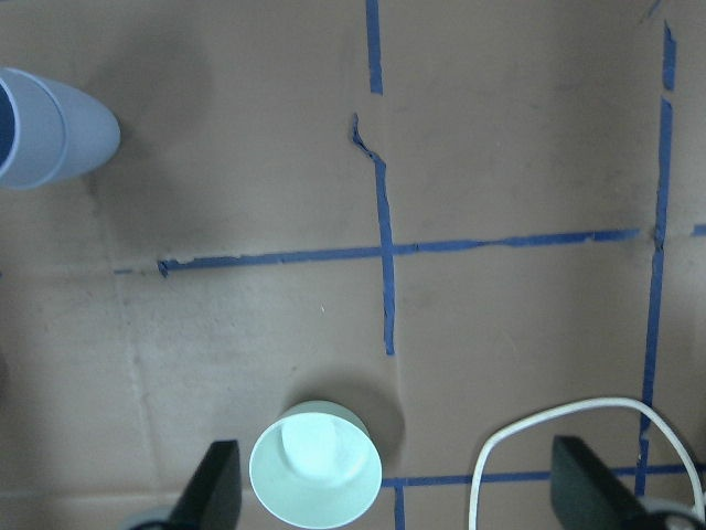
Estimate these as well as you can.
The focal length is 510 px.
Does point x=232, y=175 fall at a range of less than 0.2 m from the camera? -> No.
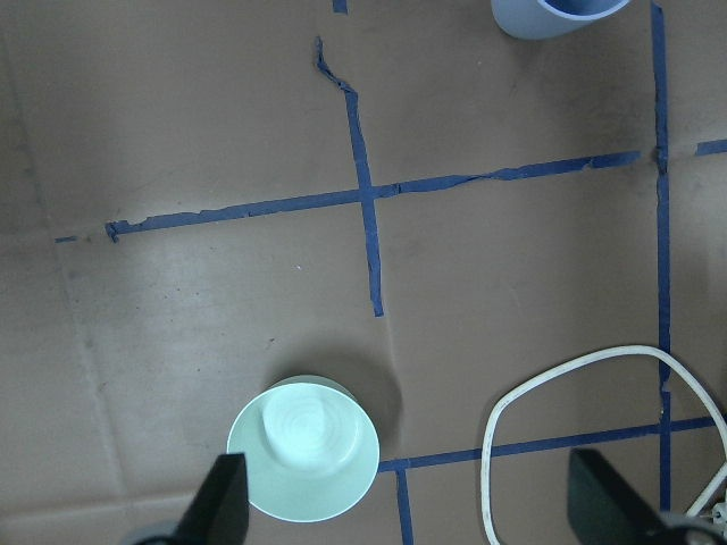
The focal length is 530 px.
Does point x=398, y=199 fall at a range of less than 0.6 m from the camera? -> Yes.
